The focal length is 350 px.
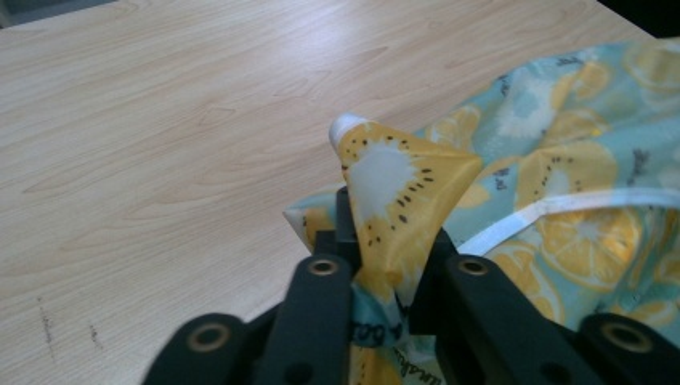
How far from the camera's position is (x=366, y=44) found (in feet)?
1.172

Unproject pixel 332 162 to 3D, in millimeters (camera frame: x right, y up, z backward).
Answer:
(-6, 24, -280)

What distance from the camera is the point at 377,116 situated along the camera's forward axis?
310 millimetres

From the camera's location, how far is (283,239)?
0.801 feet

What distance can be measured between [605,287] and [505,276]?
8.2cm

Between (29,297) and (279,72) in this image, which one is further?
(279,72)

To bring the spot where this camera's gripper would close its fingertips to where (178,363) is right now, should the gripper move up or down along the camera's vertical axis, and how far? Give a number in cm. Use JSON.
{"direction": "down", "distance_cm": 1.9}

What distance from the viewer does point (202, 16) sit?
0.352 m

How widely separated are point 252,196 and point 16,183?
6.47 inches

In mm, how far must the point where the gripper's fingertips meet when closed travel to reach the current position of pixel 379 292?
38

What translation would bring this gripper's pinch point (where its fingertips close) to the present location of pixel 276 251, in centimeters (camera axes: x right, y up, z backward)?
(-5.3, -3.3, -12.6)

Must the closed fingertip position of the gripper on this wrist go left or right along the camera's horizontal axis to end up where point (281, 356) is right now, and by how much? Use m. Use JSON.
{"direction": "left", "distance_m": 0.018}

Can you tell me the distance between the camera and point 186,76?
310 millimetres

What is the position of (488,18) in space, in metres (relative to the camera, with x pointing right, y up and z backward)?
(0.172, 0.203, -0.403)

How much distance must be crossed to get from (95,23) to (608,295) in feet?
1.443

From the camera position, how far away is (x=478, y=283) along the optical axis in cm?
6.8

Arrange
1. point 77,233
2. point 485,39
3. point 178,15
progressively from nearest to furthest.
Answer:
1. point 77,233
2. point 178,15
3. point 485,39

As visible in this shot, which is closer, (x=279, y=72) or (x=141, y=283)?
(x=141, y=283)

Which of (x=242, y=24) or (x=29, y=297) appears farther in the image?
(x=242, y=24)

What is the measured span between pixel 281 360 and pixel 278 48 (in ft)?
1.106

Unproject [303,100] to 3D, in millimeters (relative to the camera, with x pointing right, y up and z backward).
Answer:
(-32, 82, -310)

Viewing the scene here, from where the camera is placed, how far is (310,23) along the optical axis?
364 mm

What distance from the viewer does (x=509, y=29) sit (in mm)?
396

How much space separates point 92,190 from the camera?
247 mm

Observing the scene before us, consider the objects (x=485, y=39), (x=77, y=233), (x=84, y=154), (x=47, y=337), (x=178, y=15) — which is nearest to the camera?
(x=47, y=337)

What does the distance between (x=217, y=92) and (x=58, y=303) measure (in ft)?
0.632
